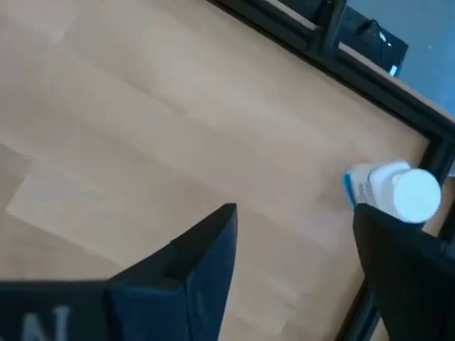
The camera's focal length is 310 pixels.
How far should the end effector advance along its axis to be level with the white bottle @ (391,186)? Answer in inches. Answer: 4.4 inches
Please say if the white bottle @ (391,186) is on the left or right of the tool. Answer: Right
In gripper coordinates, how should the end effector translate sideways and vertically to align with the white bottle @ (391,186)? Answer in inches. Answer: 3.2 inches right / 1.3 inches down
